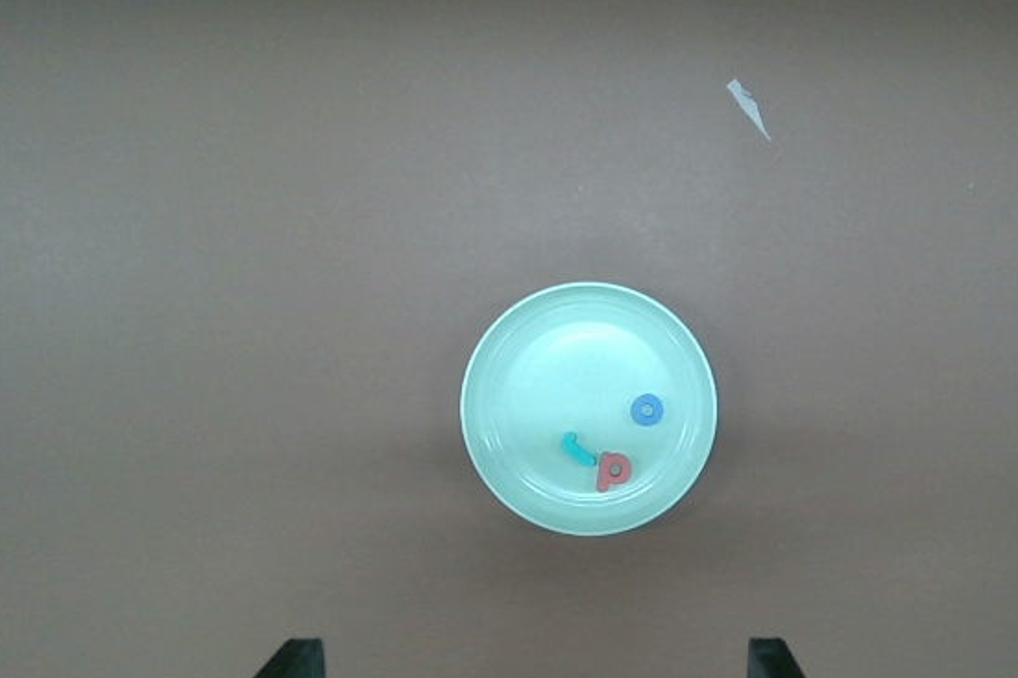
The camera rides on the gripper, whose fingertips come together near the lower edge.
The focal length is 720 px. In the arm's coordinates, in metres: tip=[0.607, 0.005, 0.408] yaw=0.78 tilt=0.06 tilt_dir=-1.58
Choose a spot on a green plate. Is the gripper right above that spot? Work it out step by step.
Green plate: at (588, 401)
Spot straight below the gripper: (594, 392)
Gap right in the picture ≈ -0.006 m
Gap up in the picture ≈ -0.007 m
Picture right, in the arm's axes = (cos(yaw), sin(yaw)) = (cos(0.78), sin(0.78)) = (0.711, 0.703)
Picture up, in the arm's axes = (-sin(yaw), cos(yaw)) = (-0.703, 0.711)
Move = gap right × picture right + gap up × picture up = -0.006 × (0.711, 0.703) + (-0.007) × (-0.703, 0.711) = (0.001, -0.009) m
Goal = tip + move = (0.607, 0.005) + (0.001, -0.009) = (0.608, -0.004) m
Length of the move = √(0.001² + (-0.009)²) = 0.009 m
Lined up (within 0.02 m)? 0.009 < 0.02, so yes
